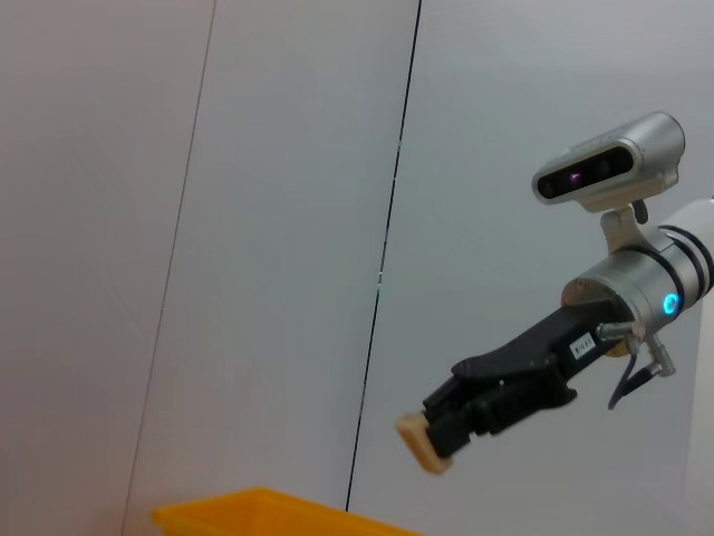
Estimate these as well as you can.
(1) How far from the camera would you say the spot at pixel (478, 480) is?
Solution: 86.2 cm
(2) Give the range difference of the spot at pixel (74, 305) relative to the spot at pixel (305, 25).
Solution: -24.1 cm
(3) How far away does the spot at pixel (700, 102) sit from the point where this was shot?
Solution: 84.2 cm
